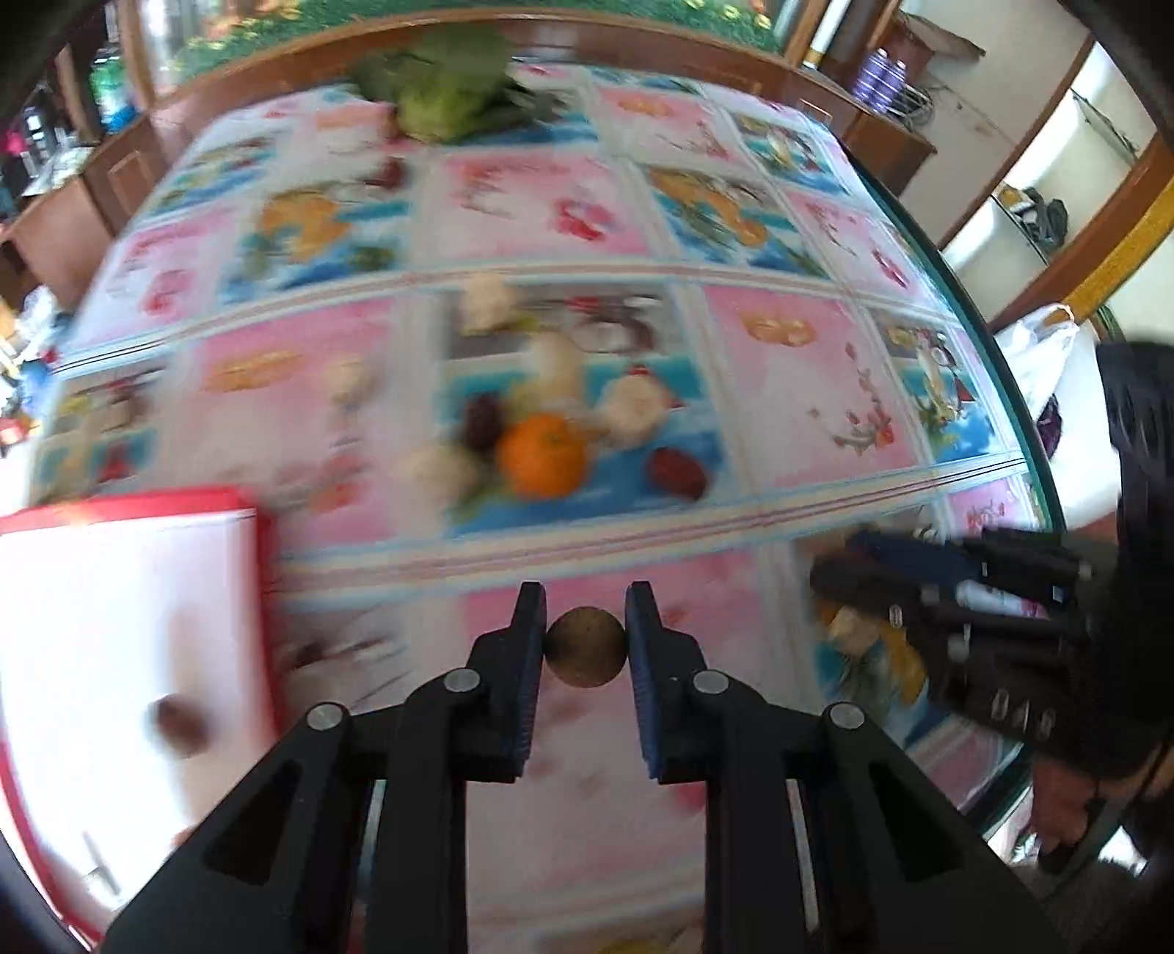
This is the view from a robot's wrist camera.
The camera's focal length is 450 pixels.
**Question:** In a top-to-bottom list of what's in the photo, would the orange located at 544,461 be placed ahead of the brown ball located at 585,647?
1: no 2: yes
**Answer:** 2

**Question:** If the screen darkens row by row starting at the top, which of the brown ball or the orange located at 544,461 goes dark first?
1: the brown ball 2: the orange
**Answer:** 2

